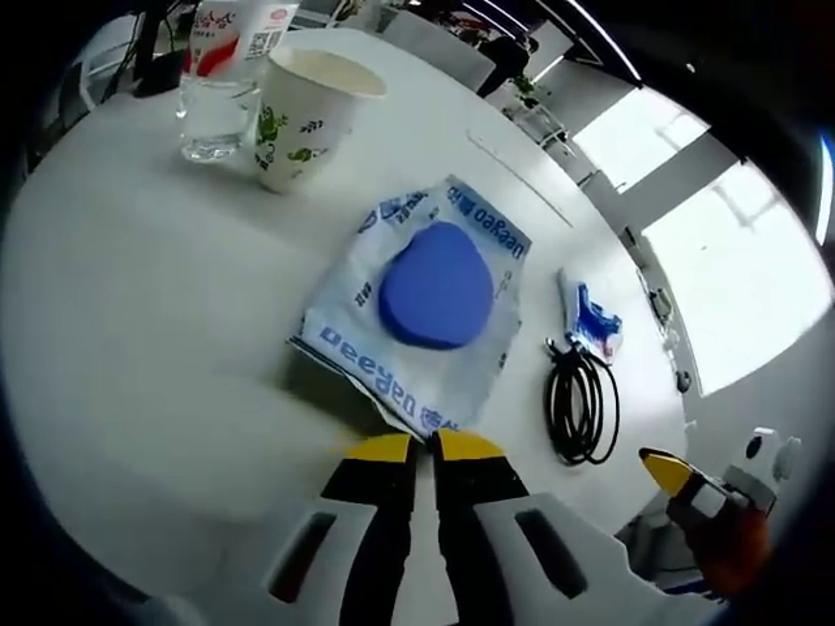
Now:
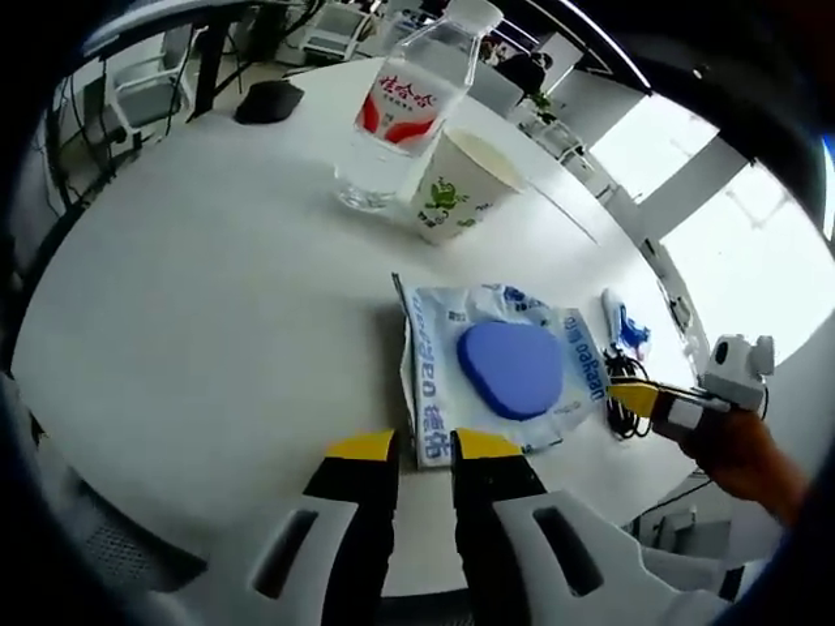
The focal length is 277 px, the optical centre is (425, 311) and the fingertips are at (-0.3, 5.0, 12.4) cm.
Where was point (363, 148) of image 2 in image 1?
[187, 92]
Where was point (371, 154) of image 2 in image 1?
[194, 96]
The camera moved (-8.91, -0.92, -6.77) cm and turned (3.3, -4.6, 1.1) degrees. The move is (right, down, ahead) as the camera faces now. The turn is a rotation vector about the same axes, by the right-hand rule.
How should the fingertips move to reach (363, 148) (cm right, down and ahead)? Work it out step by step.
Same point in image 1: (187, 92)
Lens distortion: too large to triangulate
Estimated depth ≈ 15.2 cm
Right of the camera ≈ -4.0 cm
Down from the camera ≈ -10.5 cm
From the fingertips = (right, down, depth) - fingertips = (-4.0, -10.5, 15.2) - (-0.3, 5.0, 12.4) = (-3.7, -15.5, 2.8) cm
Would closing now pinch that exact spot? no
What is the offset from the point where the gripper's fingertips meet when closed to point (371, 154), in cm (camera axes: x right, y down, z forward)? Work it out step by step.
Same point in image 1: (194, 96)
Lens distortion: too large to triangulate
Estimated depth ≈ 15.5 cm
Right of the camera ≈ -3.5 cm
Down from the camera ≈ -10.1 cm
From the fingertips = (right, down, depth) - fingertips = (-3.5, -10.1, 15.5) - (-0.3, 5.0, 12.4) = (-3.2, -15.1, 3.1) cm
Would closing now pinch that exact spot? no
